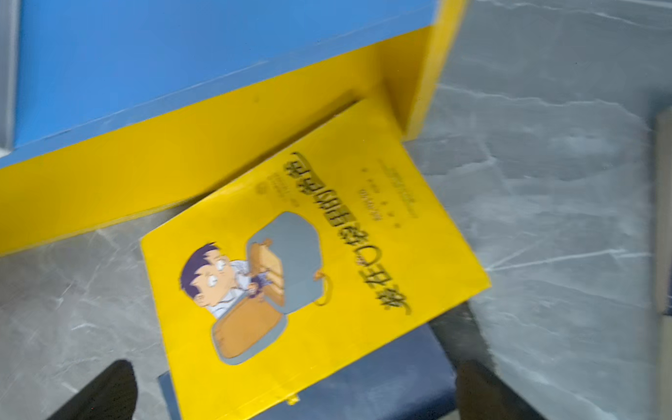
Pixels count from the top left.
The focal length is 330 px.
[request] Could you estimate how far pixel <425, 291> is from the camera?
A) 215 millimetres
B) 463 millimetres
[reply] A)
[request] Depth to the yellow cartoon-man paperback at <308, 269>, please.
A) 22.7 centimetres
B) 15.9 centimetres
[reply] A)
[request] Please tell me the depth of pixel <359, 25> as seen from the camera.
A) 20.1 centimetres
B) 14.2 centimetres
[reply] B)
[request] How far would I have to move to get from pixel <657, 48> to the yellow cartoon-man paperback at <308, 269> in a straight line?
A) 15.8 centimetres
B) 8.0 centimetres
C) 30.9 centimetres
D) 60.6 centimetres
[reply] C)
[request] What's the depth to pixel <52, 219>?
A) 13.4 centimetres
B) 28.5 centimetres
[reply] B)
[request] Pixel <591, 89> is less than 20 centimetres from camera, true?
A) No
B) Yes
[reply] A)
